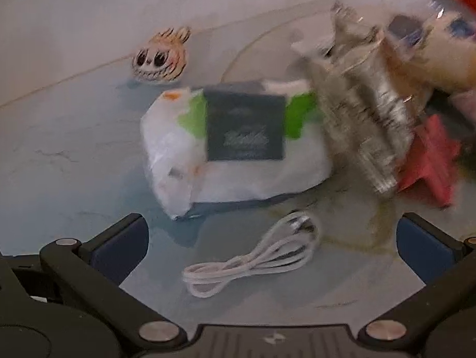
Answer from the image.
Of the two objects the white wet-wipe pack seen at (226, 145) and the small bunny-eared face charm seen at (161, 60), which is shorter lengthwise in real life?
small bunny-eared face charm
With respect to the white wet-wipe pack seen at (226, 145), does the small bunny-eared face charm seen at (161, 60) appear down or up in the frame?
up
For horizontal centring in the photo, must the small bunny-eared face charm seen at (161, 60) travel left or right?
right
